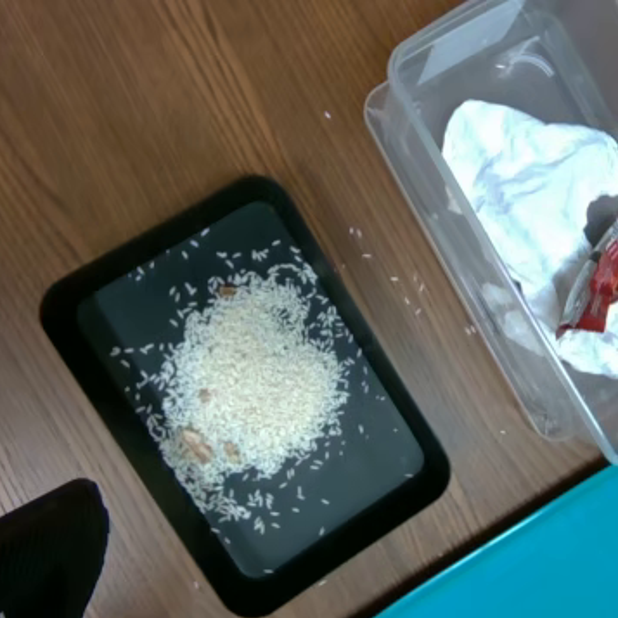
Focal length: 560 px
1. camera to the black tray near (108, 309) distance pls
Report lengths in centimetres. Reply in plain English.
I'd say 40.8 centimetres.
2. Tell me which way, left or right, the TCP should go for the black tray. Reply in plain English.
It's left for the black tray.
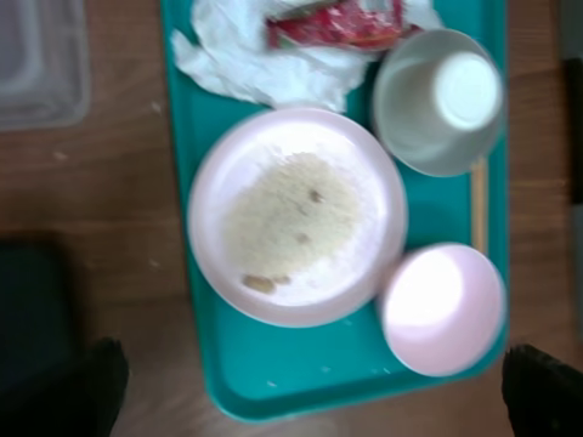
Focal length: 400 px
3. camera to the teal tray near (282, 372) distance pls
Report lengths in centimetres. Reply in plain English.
I'd say 36.6 centimetres.
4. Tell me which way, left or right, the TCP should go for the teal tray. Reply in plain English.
It's left for the teal tray.
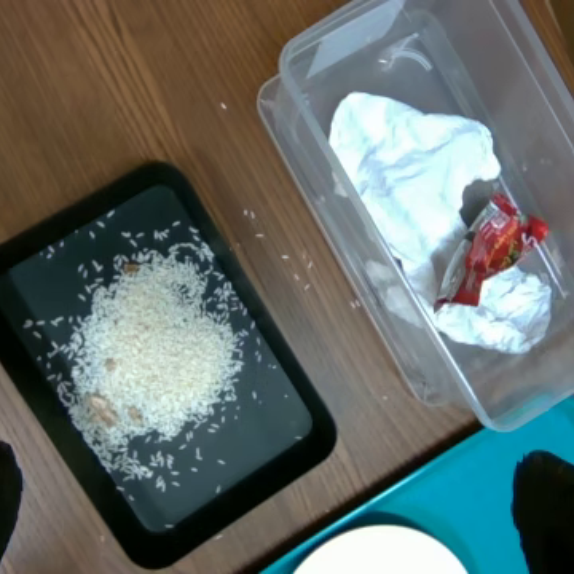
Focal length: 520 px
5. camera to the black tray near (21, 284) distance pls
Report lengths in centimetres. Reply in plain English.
I'd say 40.8 centimetres.
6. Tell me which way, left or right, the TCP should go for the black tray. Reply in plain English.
It's left for the black tray.
